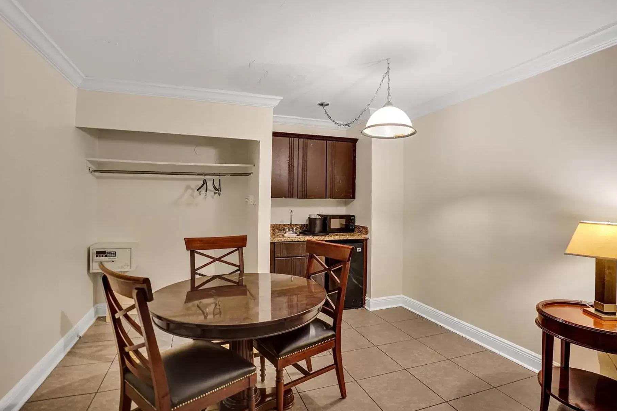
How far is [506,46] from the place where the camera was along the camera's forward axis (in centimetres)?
241

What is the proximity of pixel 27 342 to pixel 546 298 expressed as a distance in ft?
12.4

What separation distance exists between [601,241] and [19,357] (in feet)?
12.0

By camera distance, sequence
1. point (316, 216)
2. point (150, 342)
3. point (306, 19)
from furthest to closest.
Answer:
point (316, 216) > point (306, 19) > point (150, 342)

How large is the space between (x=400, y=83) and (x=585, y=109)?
145 centimetres

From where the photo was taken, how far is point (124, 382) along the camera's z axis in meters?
1.66

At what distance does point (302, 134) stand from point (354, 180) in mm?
950

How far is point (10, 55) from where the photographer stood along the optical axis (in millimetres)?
2057

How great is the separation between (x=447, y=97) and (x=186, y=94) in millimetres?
2715

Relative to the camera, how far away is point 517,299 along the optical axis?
2795mm

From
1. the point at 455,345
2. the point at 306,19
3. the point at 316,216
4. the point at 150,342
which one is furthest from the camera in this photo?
the point at 316,216

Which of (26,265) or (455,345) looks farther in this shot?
(455,345)

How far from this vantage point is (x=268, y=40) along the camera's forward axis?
2365 millimetres

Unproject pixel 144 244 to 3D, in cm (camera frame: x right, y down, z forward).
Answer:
(-193, 46, 390)

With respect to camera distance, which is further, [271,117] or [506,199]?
[271,117]

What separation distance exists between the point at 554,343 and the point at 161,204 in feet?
13.1

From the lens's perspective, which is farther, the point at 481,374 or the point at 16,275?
the point at 481,374

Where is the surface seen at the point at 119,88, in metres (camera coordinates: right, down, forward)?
(-1.83, -1.13, 3.22)

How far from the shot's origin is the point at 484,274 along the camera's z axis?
3.10m

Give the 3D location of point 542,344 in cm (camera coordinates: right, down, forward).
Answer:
(150, 89, 212)

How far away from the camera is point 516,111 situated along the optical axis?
2799 mm

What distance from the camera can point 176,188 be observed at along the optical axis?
4.00m

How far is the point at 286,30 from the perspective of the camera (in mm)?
2230
